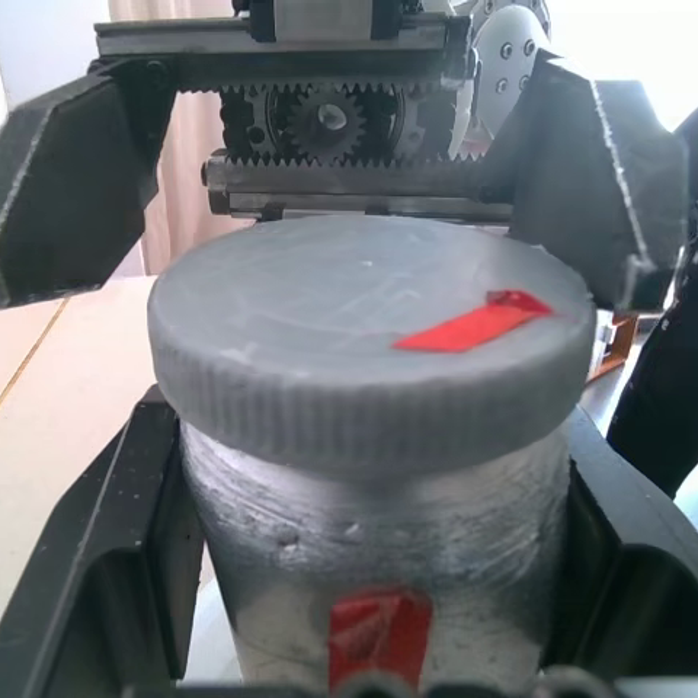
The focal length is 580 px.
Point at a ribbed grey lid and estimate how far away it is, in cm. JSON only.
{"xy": [275, 320], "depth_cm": 5.9}
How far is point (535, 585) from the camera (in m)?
0.07
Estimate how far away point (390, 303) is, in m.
0.06
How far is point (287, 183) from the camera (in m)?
0.12
